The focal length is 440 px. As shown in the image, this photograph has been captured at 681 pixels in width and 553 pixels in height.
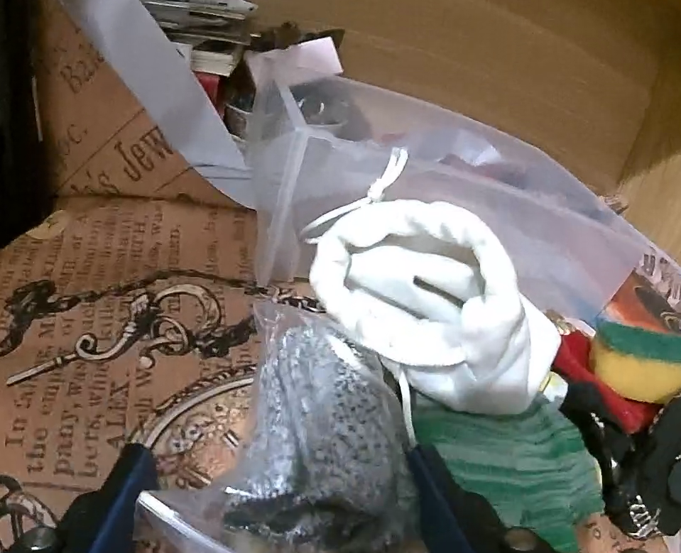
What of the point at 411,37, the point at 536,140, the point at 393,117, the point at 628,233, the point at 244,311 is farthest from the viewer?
the point at 536,140

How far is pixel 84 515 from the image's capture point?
6.9 centimetres

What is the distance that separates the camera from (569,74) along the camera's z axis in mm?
429

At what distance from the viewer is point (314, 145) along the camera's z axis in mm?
164

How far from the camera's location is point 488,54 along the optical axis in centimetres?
40.9

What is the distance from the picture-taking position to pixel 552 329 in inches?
6.28

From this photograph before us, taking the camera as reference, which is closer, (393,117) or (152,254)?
(152,254)

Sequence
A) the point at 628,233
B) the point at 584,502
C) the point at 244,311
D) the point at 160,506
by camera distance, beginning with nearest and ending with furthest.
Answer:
the point at 160,506
the point at 584,502
the point at 244,311
the point at 628,233

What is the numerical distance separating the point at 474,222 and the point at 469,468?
77 millimetres

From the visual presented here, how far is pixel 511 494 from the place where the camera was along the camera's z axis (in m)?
0.121

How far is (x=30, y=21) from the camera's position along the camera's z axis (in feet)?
0.515

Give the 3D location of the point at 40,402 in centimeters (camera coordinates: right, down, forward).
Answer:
(-10.0, 4.0, 11.7)

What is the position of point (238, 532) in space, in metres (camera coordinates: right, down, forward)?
(-0.026, 0.067, 0.099)

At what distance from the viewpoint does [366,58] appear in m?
0.397

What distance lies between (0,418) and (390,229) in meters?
0.148

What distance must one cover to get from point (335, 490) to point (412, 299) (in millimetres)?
65

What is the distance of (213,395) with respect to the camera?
0.147 m

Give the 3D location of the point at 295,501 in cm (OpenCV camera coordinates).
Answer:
(-1.1, 5.7, 10.1)

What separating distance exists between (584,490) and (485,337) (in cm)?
7.5

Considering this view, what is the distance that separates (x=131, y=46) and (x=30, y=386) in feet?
0.695

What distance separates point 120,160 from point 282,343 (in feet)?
0.503

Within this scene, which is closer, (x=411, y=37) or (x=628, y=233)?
(x=628, y=233)

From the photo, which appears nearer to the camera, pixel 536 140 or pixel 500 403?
pixel 500 403
